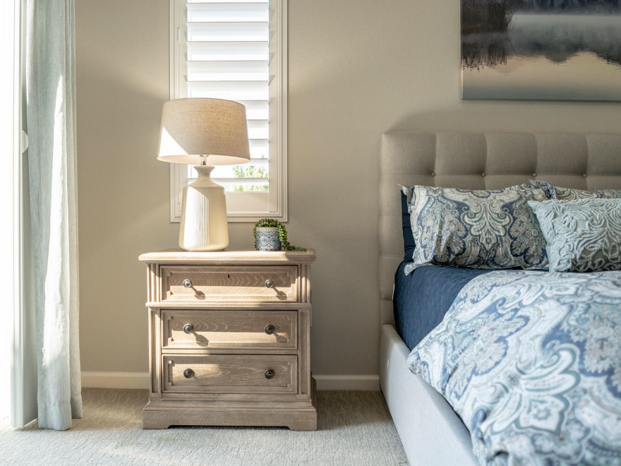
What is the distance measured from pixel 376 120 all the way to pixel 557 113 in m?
0.92

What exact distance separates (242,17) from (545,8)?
153 cm

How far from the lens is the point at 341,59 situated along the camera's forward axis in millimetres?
2508

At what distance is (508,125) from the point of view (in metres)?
2.54

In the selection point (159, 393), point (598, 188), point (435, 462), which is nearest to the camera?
point (435, 462)

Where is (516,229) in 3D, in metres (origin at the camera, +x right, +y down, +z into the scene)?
(0.83, -0.01, 2.01)

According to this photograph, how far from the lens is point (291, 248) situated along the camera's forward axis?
7.26 ft

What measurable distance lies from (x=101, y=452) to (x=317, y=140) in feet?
5.49

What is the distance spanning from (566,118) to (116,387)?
2.69m

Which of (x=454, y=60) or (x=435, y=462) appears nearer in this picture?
(x=435, y=462)

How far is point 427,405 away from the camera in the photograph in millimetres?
1373

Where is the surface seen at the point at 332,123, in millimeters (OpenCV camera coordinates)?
(109, -560, 2517)

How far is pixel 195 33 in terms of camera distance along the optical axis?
8.16 feet

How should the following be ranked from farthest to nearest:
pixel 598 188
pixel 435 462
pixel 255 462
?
pixel 598 188 > pixel 255 462 > pixel 435 462

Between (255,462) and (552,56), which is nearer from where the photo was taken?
(255,462)

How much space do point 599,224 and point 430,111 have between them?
103cm

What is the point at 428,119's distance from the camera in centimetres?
253

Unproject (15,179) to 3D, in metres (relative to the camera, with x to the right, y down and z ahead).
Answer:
(-1.17, -0.21, 1.94)

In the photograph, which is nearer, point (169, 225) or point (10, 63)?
point (10, 63)

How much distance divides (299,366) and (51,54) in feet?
5.33

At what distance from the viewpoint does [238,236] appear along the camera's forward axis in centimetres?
252

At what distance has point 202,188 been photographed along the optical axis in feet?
6.94

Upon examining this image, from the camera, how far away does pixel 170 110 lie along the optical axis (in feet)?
6.71
